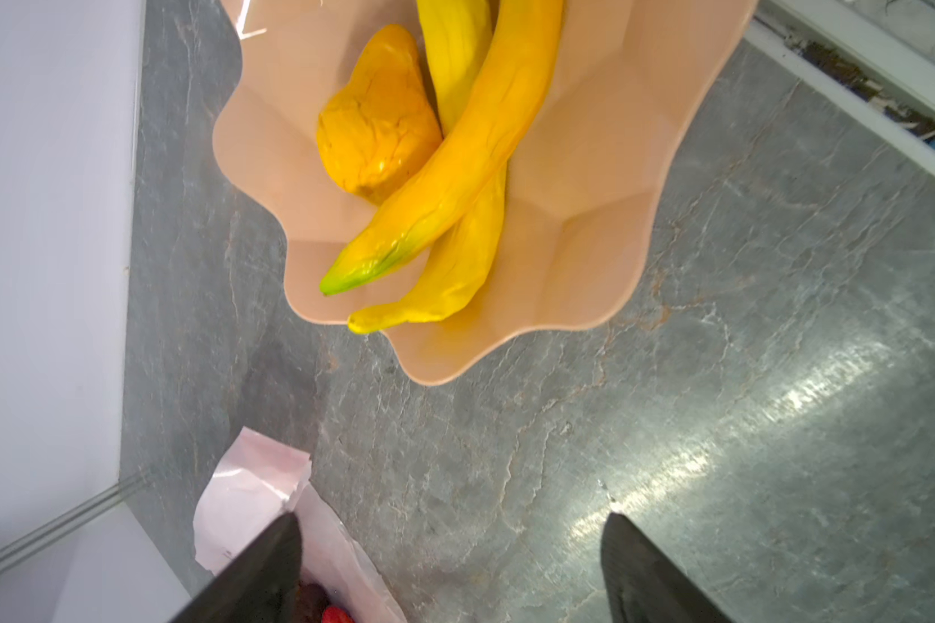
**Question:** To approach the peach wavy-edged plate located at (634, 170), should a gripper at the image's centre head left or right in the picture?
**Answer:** right

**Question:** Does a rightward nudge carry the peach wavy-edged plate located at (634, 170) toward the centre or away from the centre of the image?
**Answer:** away from the centre

